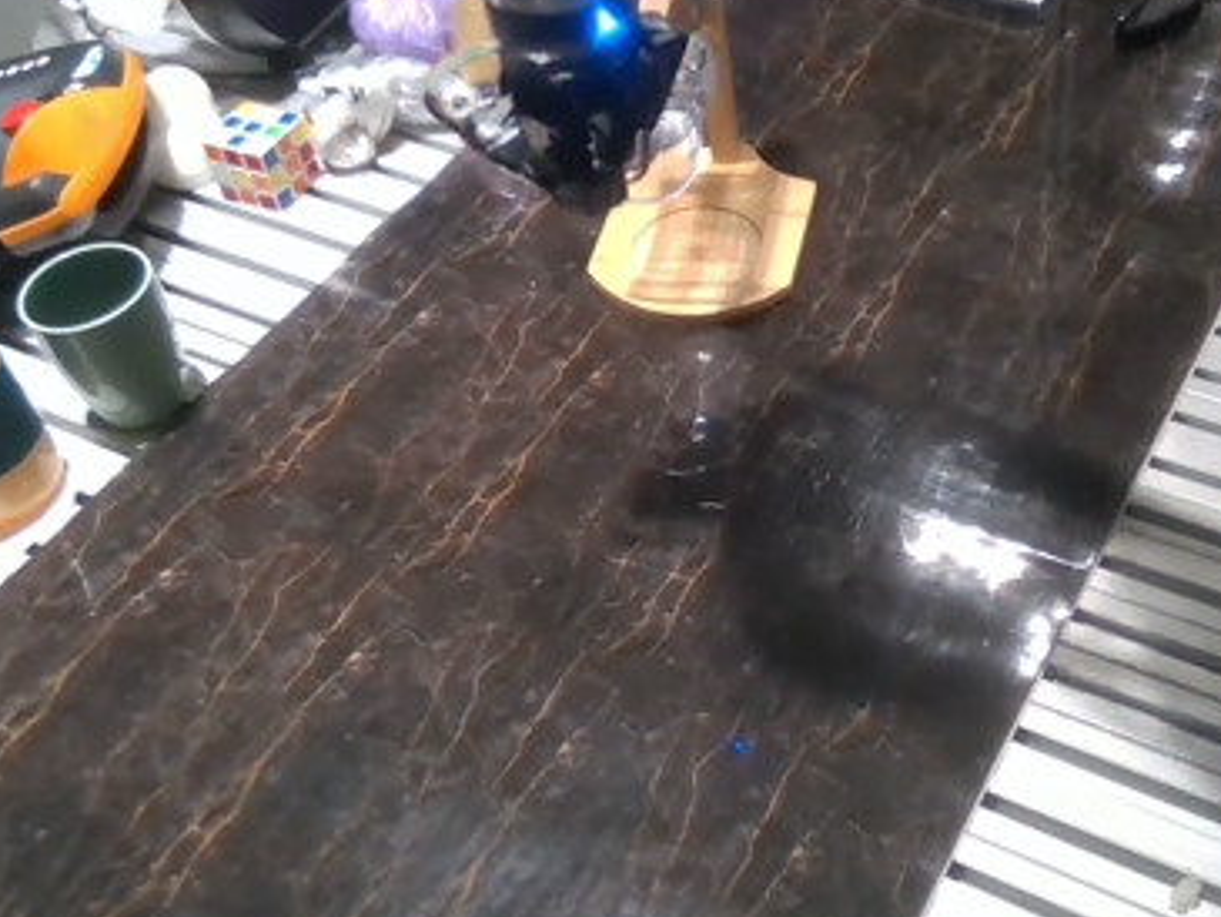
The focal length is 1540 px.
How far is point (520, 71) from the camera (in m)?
0.752
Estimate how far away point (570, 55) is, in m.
0.736
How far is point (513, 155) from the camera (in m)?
0.790
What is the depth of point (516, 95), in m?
0.768
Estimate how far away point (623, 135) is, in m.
0.835
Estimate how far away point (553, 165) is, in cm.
82.1
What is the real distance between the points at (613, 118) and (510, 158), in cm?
6.1
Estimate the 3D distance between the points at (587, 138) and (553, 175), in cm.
2.8
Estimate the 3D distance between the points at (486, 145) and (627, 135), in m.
0.088
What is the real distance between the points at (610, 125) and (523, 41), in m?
0.094
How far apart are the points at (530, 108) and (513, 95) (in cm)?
1.1
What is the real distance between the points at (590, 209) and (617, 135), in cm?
5.4
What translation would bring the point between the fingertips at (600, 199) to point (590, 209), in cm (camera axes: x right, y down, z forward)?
-0.4, 0.8, -1.3
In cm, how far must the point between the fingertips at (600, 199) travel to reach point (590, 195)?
2.7
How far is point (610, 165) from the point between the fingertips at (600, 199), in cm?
3.5
